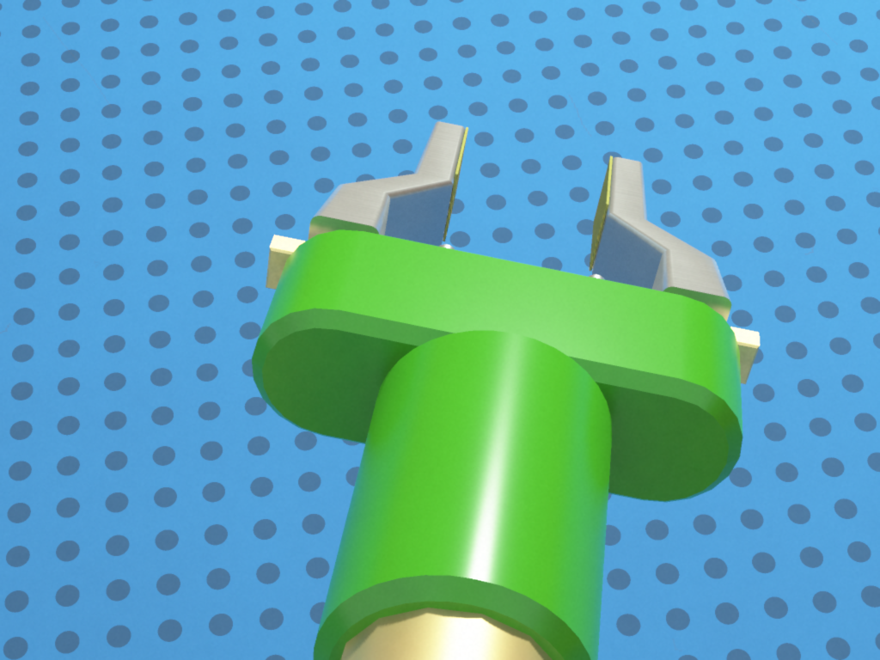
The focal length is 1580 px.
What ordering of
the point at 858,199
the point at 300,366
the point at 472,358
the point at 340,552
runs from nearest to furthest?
the point at 340,552 → the point at 472,358 → the point at 300,366 → the point at 858,199

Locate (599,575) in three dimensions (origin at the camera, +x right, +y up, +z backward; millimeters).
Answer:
(29, -44, -286)

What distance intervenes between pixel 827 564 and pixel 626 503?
0.288ft

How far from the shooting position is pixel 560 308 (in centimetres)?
33.5

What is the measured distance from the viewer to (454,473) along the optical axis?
28.0cm

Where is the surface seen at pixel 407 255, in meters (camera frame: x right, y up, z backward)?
(-0.007, 0.016, -0.342)

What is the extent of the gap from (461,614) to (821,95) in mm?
615

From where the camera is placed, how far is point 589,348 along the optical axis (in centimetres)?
32.6

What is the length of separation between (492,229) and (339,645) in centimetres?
50.9

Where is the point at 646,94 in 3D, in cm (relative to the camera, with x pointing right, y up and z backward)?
(10.7, 12.2, -81.7)

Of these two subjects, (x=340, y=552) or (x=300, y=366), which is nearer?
(x=340, y=552)

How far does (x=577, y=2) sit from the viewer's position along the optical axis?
0.856 metres

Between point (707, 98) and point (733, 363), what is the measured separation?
499 mm

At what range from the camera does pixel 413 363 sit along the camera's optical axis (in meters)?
0.314

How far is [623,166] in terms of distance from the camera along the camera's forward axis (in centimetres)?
40.0

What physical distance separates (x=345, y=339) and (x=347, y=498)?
1.195ft

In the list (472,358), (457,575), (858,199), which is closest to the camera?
(457,575)

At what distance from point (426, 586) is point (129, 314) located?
49.7cm

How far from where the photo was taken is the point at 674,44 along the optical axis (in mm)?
838

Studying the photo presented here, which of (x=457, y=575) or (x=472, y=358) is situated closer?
(x=457, y=575)

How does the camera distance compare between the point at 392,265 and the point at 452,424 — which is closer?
the point at 452,424

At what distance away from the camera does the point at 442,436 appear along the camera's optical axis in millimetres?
290

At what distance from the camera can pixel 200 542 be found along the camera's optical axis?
668mm
